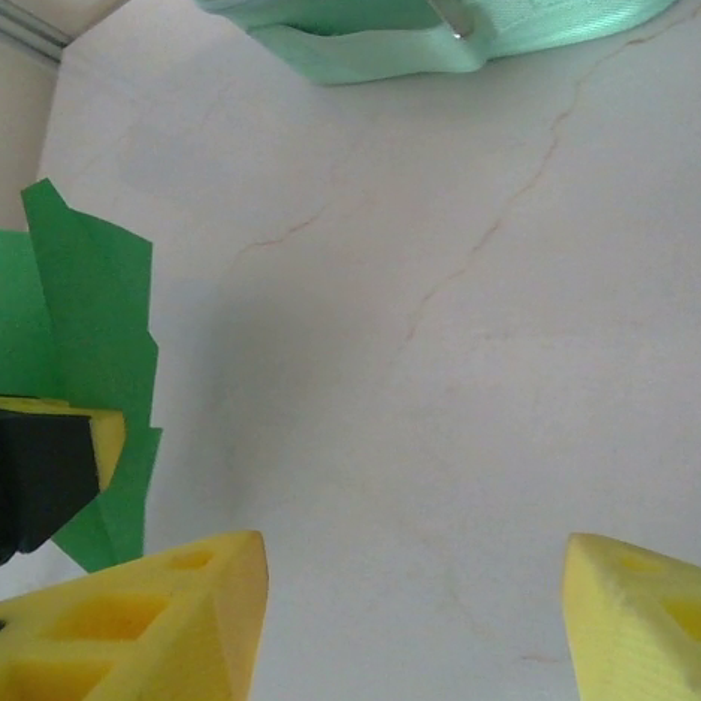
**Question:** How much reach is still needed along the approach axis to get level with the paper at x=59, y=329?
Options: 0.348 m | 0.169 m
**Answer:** 0.169 m

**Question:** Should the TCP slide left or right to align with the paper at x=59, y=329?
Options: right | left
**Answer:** left

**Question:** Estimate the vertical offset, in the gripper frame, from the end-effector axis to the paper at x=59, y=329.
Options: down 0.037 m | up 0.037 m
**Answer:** down 0.037 m

